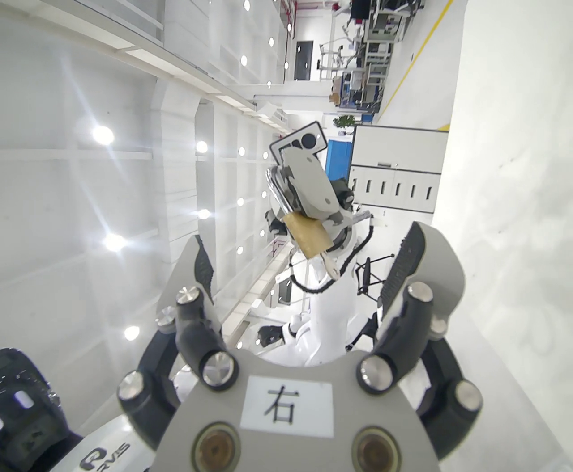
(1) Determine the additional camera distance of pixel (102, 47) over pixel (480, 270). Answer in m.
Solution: 2.39
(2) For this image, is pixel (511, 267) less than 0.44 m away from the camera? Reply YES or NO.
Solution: YES
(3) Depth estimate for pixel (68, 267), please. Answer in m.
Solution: 2.96
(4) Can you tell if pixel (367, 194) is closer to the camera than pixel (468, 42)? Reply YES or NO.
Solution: NO
